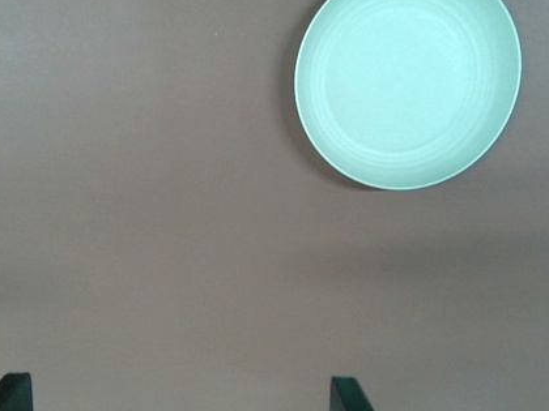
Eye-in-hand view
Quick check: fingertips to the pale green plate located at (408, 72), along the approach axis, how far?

around 37 centimeters

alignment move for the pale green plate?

right by 21 centimeters, then up by 15 centimeters

